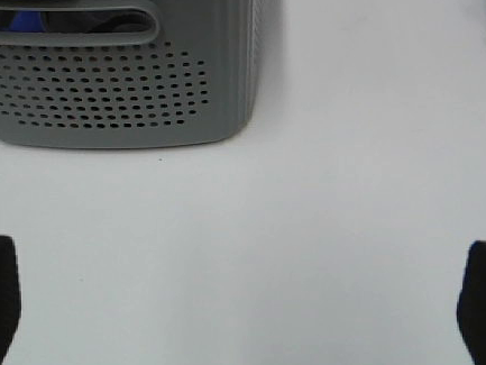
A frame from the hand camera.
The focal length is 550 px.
How much lateral travel brings the tool tip in line with the grey perforated basket at (112, 78)? (Unit: centimeters)
8.3 to the left
Along the gripper's pointing direction, would the grey perforated basket at (112, 78) lie beyond a 10 cm advance? Yes or no?
yes
